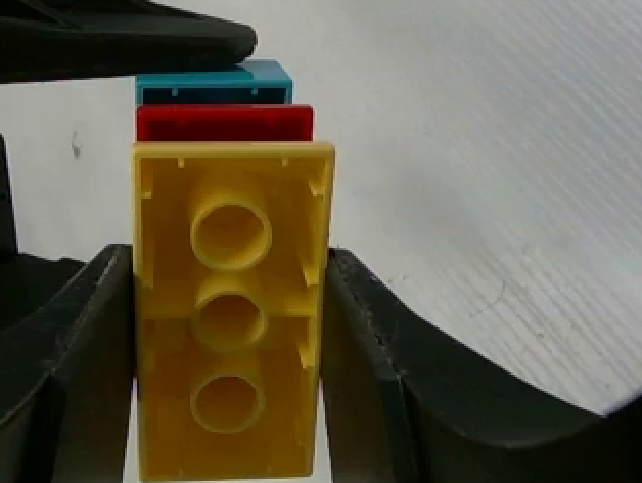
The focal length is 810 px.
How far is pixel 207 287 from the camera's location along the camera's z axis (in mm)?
133

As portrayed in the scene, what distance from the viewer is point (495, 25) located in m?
0.294

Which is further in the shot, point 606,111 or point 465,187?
point 465,187

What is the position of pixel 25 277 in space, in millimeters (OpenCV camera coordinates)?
(-80, 10, 214)

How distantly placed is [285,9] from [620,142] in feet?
0.543

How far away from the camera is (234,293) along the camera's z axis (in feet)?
0.432

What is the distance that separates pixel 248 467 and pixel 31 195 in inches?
16.78

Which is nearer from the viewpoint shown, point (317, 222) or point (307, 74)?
point (317, 222)

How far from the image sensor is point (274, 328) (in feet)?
0.458

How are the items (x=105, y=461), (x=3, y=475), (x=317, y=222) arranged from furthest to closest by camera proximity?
(x=317, y=222), (x=105, y=461), (x=3, y=475)

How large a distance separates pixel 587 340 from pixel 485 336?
0.123ft

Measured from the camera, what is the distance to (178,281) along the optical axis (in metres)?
0.133

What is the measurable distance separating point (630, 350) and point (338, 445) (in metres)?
0.178

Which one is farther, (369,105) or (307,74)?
(307,74)

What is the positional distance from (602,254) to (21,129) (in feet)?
1.328

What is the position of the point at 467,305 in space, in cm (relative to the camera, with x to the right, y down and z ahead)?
(5.3, 2.3, 30.8)

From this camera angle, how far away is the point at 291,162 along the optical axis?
128mm

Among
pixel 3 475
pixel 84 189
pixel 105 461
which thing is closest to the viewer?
pixel 3 475

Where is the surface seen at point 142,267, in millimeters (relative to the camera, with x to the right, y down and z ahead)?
(-29, 4, 131)

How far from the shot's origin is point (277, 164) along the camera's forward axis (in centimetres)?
12.8

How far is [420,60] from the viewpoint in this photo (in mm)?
317

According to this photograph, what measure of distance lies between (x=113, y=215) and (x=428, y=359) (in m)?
0.391

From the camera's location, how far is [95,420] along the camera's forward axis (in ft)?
0.333
